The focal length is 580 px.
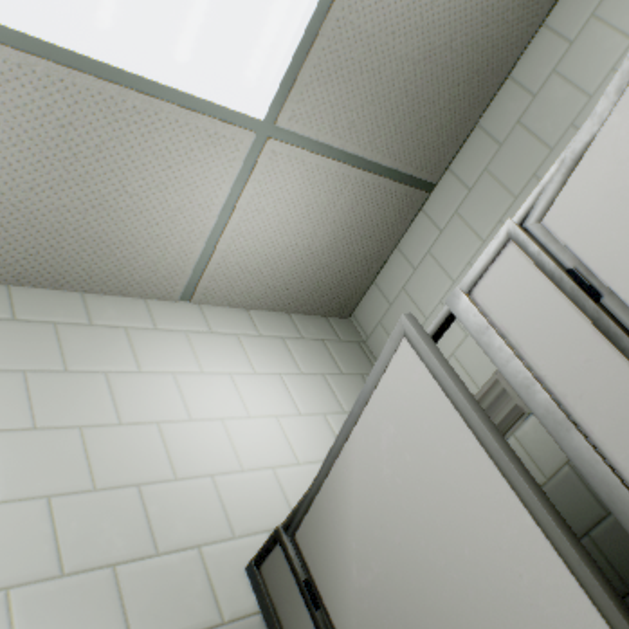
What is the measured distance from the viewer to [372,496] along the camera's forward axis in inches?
50.7

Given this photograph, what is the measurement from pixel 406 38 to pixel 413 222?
0.97 metres

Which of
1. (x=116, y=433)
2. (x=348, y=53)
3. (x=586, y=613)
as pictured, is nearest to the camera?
(x=586, y=613)

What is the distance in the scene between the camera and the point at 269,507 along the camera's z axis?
6.82 feet

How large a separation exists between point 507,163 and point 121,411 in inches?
75.3

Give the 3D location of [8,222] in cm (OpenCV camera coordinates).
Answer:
(-103, -31, 220)

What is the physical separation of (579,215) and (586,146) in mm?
121

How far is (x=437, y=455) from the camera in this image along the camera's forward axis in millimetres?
1088

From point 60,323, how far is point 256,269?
86 centimetres

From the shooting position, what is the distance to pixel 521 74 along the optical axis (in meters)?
2.54

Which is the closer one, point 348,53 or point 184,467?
point 184,467

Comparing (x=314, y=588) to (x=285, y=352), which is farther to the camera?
(x=285, y=352)

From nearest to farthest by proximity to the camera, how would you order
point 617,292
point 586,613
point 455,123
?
point 586,613 < point 617,292 < point 455,123

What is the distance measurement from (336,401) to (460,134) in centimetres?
140

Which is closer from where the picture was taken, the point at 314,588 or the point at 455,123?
the point at 314,588

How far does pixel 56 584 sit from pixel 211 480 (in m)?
0.57

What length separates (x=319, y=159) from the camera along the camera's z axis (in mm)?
2509

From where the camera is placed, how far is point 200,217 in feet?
8.15

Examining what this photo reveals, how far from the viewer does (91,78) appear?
1.97 meters

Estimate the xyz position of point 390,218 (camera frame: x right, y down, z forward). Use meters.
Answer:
(0.40, -0.48, 2.92)

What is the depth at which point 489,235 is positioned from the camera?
2.61m

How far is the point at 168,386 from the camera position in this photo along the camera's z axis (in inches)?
91.5

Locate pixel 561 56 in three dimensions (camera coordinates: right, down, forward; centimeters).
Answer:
(107, -111, 238)
